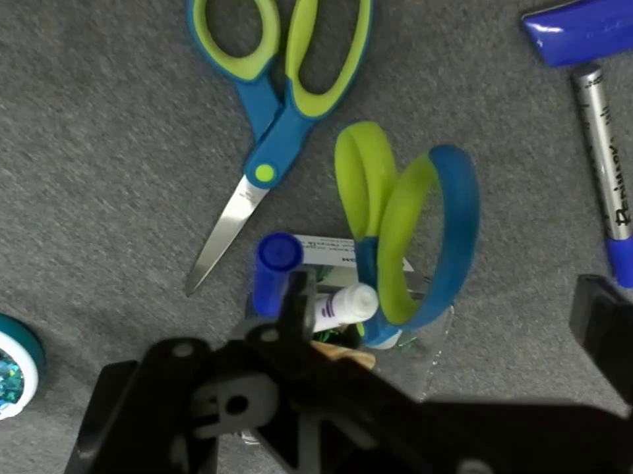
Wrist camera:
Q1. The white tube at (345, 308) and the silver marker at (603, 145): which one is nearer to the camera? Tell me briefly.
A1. It's the white tube.

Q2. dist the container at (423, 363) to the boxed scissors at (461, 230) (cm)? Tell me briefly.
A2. That's roughly 24.6 cm.

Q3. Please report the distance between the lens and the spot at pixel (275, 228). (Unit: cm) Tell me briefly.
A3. The camera is 29.1 cm from the spot at pixel (275, 228).

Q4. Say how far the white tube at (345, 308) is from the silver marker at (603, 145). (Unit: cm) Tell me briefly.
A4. About 19.7 cm, straight-line.

